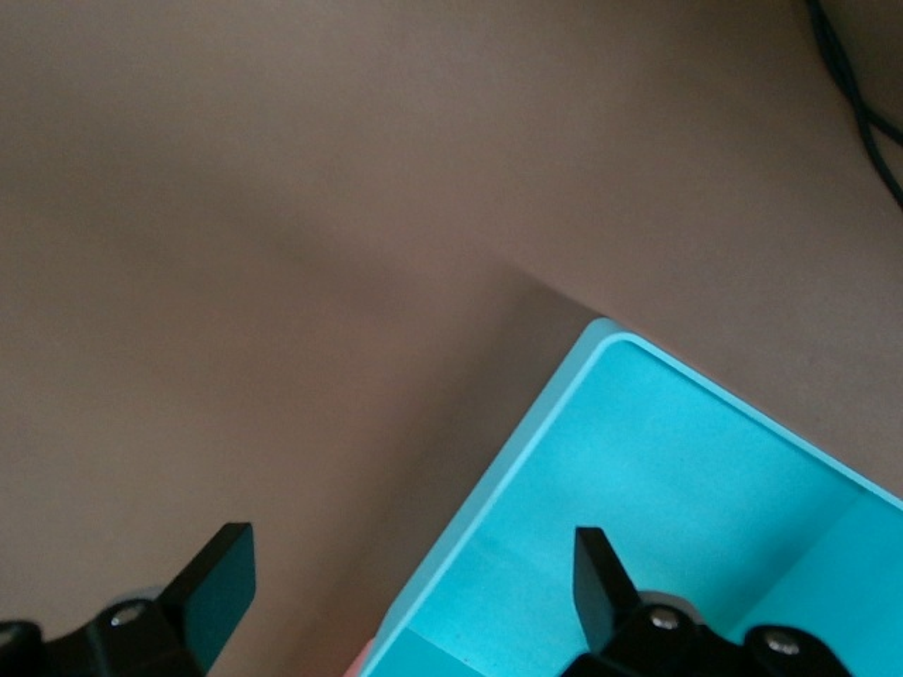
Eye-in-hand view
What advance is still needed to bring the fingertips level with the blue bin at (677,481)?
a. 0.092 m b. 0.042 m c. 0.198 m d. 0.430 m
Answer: c
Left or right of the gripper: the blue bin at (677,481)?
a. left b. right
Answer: b
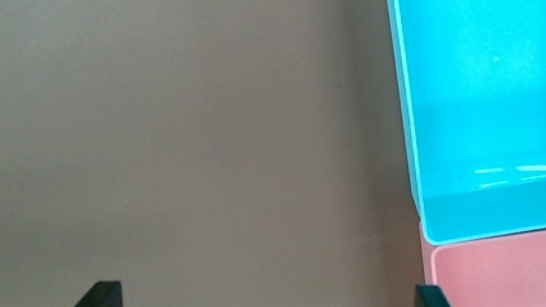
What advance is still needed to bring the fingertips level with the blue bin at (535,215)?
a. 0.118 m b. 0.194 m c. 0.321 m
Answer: c
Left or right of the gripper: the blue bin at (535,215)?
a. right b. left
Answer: a
